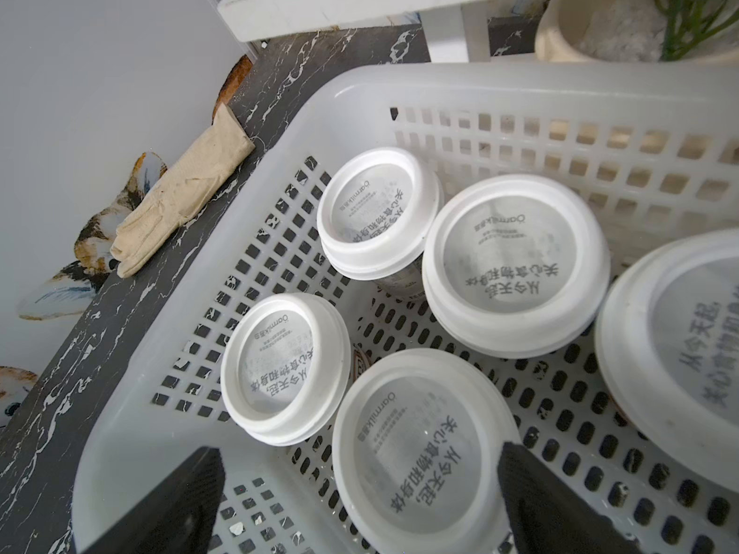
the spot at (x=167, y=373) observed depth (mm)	174
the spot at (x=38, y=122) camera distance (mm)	403
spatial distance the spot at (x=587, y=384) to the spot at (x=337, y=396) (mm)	130
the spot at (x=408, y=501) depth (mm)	114
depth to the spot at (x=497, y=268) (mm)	134
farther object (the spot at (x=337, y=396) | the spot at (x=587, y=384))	spot at (x=587, y=384)
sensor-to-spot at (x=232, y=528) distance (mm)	167
